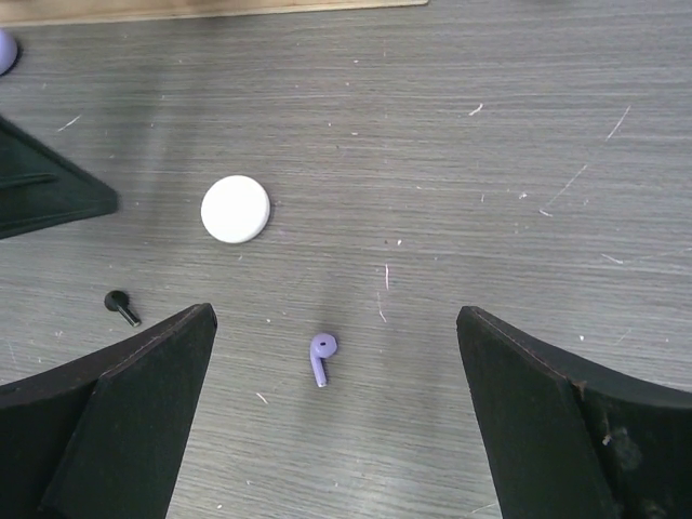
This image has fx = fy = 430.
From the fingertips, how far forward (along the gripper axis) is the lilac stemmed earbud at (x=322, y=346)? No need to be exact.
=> 5 centimeters ahead.
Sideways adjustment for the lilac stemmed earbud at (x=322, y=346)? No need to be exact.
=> Maybe 1 centimeter to the left.
